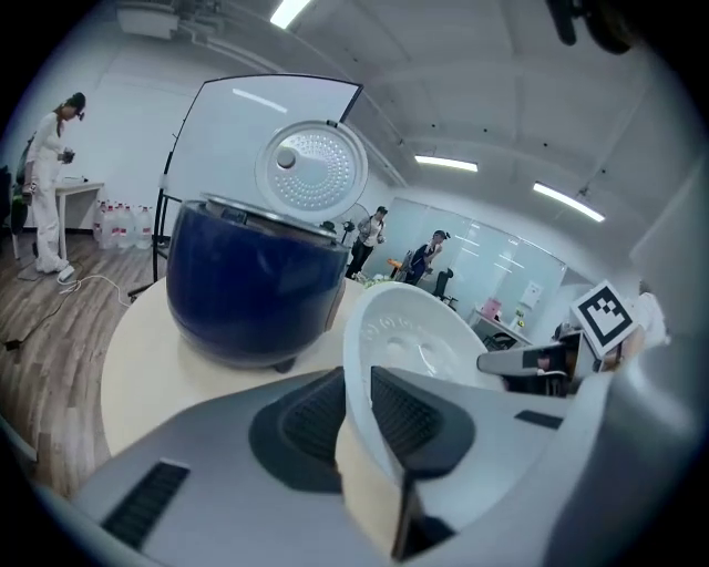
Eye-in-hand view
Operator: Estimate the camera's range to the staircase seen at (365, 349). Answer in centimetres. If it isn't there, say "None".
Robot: None
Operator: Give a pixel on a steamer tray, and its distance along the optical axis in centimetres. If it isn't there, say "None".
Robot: (410, 332), 16.4 centimeters
